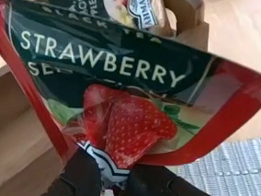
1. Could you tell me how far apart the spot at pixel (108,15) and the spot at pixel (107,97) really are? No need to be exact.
Straight line: 8cm.
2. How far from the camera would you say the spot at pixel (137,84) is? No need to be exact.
Roughly 9cm.
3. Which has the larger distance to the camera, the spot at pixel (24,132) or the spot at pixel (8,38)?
I'd go with the spot at pixel (24,132).
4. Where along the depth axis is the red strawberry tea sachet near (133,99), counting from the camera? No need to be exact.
Roughly 9cm.
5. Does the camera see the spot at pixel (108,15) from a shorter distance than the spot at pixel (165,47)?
nope
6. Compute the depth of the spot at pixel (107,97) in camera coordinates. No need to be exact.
It's 9cm away.
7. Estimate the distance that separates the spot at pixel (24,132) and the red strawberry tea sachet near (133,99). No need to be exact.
I'd say 14cm.
